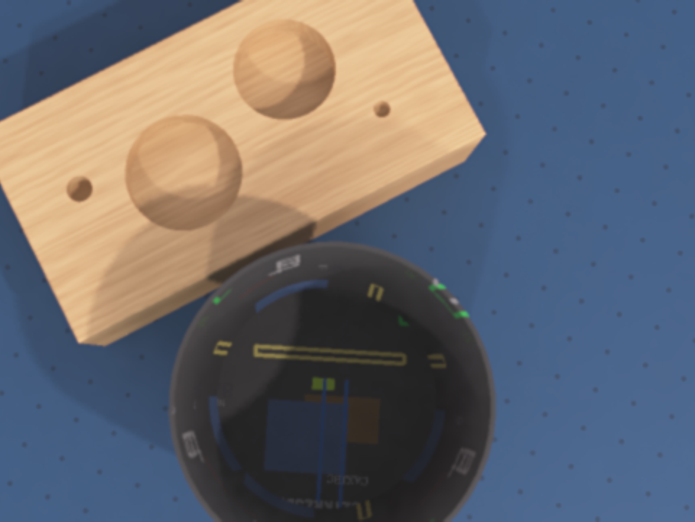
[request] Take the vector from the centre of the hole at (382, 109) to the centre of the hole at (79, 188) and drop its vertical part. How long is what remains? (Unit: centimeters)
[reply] 8.7
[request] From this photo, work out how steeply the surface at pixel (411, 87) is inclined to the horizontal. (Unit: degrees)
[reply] 0
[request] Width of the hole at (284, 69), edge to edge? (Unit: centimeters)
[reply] 2.9
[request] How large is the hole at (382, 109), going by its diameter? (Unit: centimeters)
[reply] 0.5
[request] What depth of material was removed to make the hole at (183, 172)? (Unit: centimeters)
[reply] 0.9
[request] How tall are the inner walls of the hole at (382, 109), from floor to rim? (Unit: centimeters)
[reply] 0.4
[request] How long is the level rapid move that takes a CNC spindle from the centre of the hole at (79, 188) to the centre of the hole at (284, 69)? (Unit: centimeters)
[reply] 6.6
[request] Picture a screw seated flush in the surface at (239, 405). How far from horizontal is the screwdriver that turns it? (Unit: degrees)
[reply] 90
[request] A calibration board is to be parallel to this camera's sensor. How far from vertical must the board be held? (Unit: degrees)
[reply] 83
